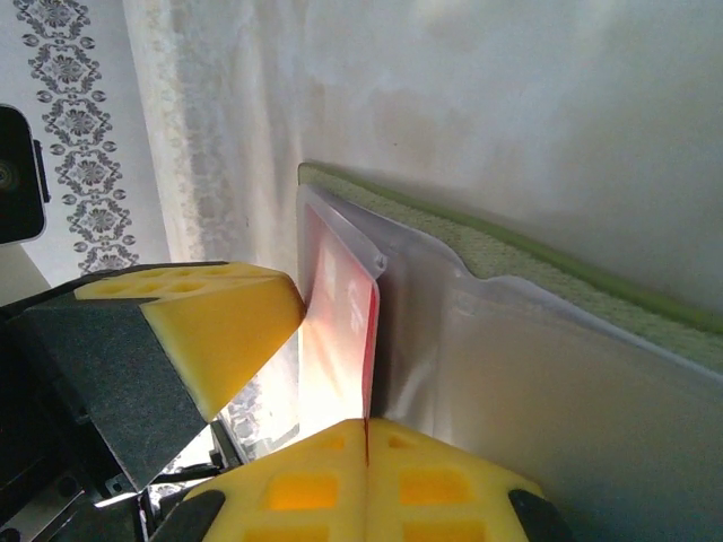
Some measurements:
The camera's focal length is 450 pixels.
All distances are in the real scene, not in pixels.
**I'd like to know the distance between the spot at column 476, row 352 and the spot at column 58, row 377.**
Roughly 11.4 centimetres in a straight line.

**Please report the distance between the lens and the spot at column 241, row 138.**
Looks like 19.3 centimetres.

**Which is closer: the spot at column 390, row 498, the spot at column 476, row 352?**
The spot at column 390, row 498 sits closer.

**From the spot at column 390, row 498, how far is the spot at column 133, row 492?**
Around 10.3 centimetres, point to point.

